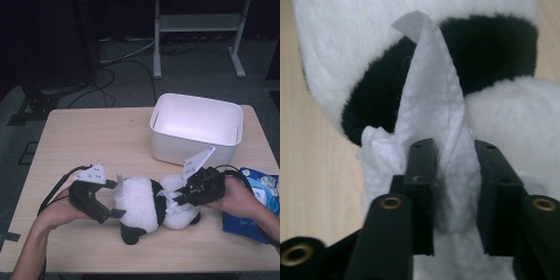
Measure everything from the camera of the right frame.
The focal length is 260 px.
Q: What's the range from the camera to the crumpled tissue @ (435,118)? Report lengths in cm. Digits only.
A: 10.1
Q: please estimate depth for the point at (377,41)
Report lengths in cm. Digits only.
A: 12.7
Q: Can you tell how far the point at (292,75) is from the camera? Report lengths in cm. Digits only.
A: 25.4
Q: Report the point-to-point distance between the point at (292,75) and the crumpled tissue @ (435,118). Report lengths in cm. Digits only.
A: 20.6
Q: Say the depth of the point at (444,221). Report lengths in cm. Digits only.
A: 8.6
Q: In terms of depth, which comes first from the camera: the point at (390,150) or the point at (467,252)?
A: point at (467,252)
Q: The point at (420,150) vs the point at (455,17): is the first one farther from the camera?
A: No.
Q: Find the real distance, not the image one, between the point at (444,221) and the point at (420,150). Report lengths in cm. Digits only.
A: 2.5
